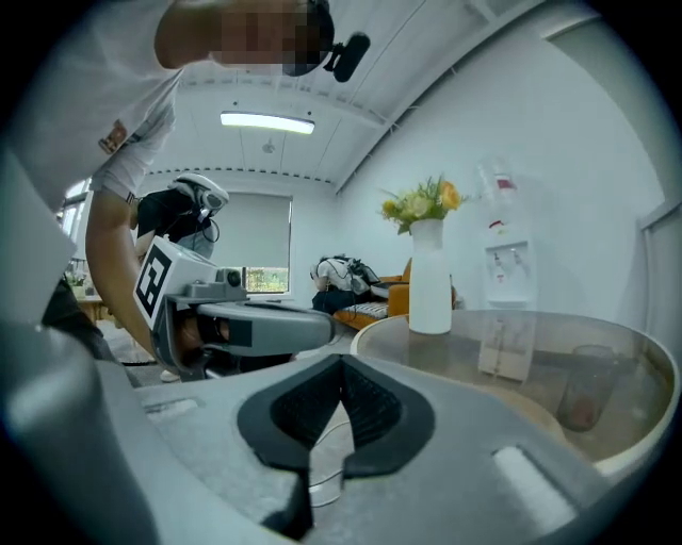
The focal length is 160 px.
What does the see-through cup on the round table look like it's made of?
Clear glass or plastic
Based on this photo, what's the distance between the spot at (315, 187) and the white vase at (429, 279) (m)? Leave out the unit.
3.80
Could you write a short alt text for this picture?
Fisheye view from a gripper in a white room, with people, a round table and a vase of yellow and orange flowers.
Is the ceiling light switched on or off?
The ceiling light is switched on.
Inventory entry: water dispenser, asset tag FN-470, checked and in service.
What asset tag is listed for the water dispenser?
FN-470
